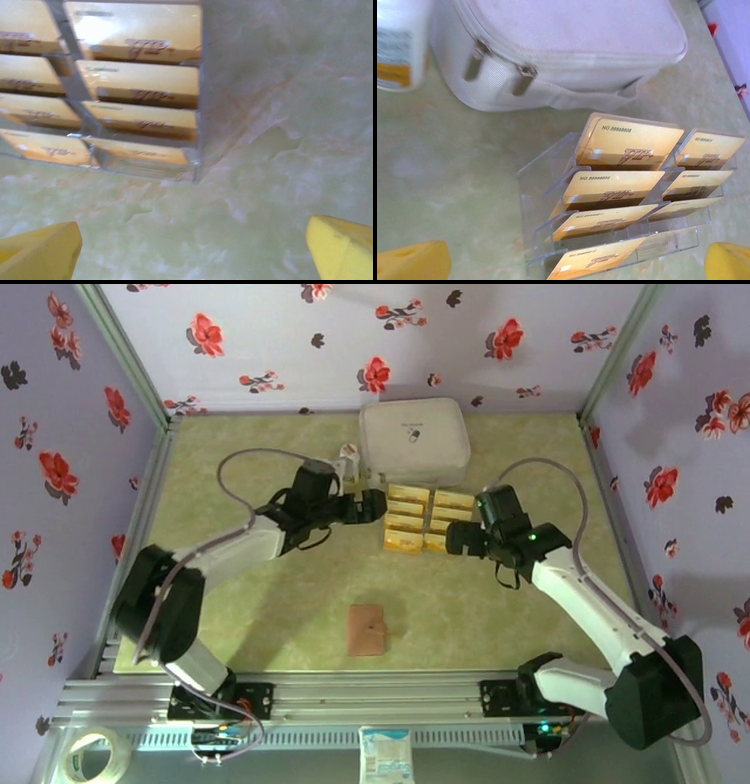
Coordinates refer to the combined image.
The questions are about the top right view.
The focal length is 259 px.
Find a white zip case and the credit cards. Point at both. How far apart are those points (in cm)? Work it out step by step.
White zip case: pixel (560, 33), depth ≈ 19.3 cm
Credit cards: pixel (627, 141), depth ≈ 18.3 cm
Offset in the image plane ≈ 9.5 cm
Depth offset = 19.3 − 18.3 = 1.0 cm
Total distance = √(offset in the image plane² + depth offset²) = √(9.5² + 1.0²) = 9.6 cm
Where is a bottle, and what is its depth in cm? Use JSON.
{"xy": [389, 33], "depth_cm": 15.4}
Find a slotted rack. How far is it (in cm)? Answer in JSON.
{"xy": [536, 197], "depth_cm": 24.2}
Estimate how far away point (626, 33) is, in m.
0.242
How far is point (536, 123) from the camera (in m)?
0.269
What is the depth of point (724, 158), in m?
0.263
